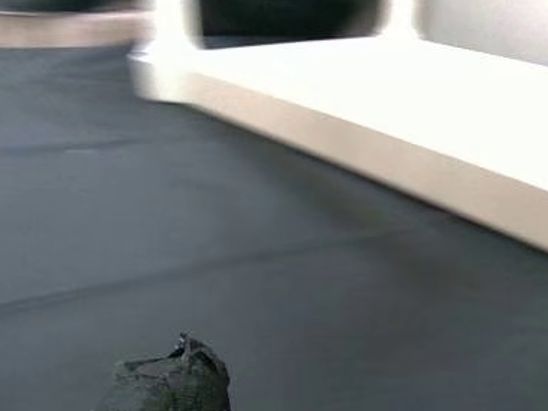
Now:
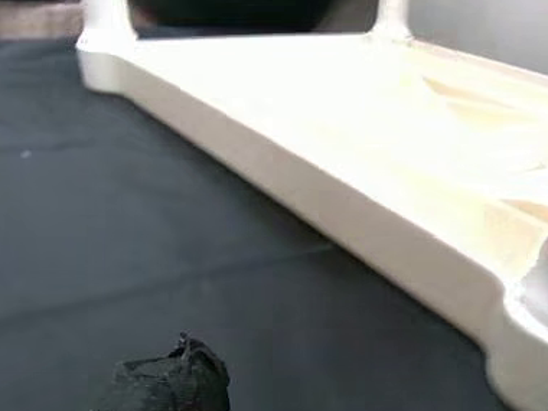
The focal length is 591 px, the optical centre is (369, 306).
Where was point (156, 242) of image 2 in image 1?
[219, 228]
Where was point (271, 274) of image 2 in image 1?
[322, 255]
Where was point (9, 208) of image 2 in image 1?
[87, 198]
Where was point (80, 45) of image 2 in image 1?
[135, 56]
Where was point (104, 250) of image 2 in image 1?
[175, 233]
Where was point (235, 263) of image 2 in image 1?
[290, 245]
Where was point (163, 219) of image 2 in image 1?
[223, 208]
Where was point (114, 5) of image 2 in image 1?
[165, 16]
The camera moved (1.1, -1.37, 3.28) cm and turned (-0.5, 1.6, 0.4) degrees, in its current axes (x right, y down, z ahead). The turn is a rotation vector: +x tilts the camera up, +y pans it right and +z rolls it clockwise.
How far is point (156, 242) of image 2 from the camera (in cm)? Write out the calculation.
In image 1: (219, 228)
Lens distortion: small
Without the rotation = (219, 228) rotated by (0.5, -1.6, -0.4) degrees = (201, 223)
Shift in x = 201 − 156 = 45 px
Pixels from centre = 201 − 369 = -168 px
Depth = (focal length × move right − pixels from centre × move ahead) / shift = (591 × 1.1 − (-168) × 3.28) / 45 = (650.1 − (-551.04)) / 45 = 1201.14 / 45 = 26.7 cm
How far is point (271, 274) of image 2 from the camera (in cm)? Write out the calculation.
In image 1: (322, 255)
Lens distortion: small
Without the rotation = (322, 255) rotated by (0.5, -1.6, -0.4) degrees = (305, 250)
Shift in x = 305 − 271 = 34 px
Pixels from centre = 305 − 369 = -64 px
Depth = (focal length × move right − pixels from centre × move ahead) / shift = (591 × 1.1 − (-64) × 3.28) / 34 = (650.1 − (-209.92)) / 34 = 860.02 / 34 = 25.3 cm
